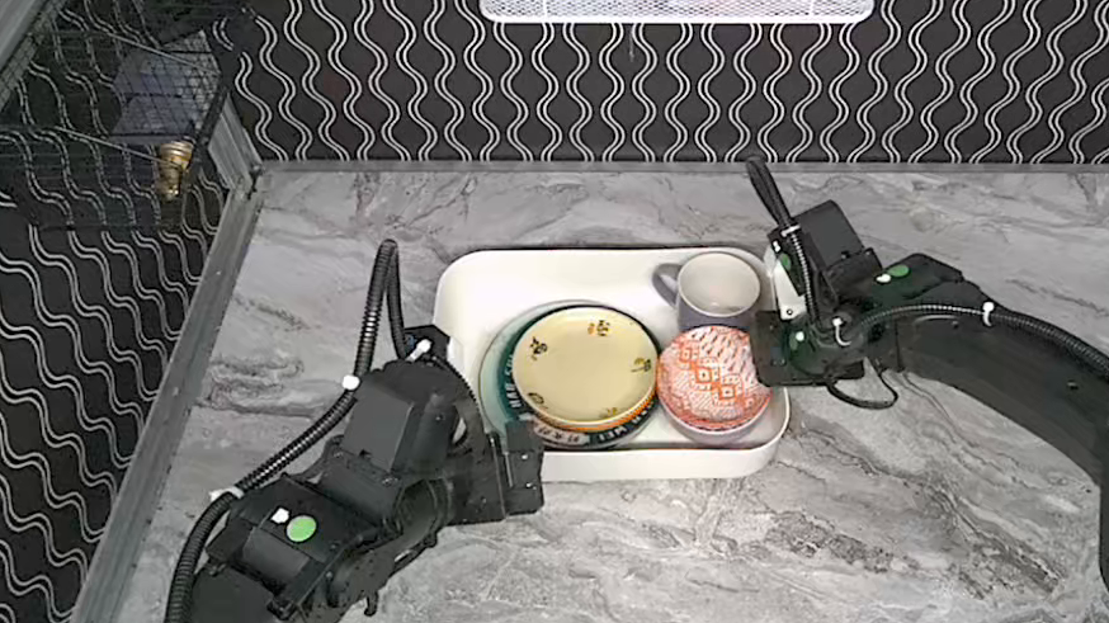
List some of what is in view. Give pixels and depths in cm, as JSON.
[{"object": "black wire basket", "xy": [100, 109], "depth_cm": 95.6}]
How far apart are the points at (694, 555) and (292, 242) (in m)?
0.620
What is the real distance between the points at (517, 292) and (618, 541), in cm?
31.0
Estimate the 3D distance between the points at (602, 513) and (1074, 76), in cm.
78.0
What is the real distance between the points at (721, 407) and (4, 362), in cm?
64.6
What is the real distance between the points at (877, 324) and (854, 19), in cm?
39.4
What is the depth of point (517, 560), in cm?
90.3
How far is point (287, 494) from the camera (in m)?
0.541
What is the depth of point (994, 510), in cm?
93.6
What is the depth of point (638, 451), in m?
0.955
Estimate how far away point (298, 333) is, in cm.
107.1
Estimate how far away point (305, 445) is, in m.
0.580
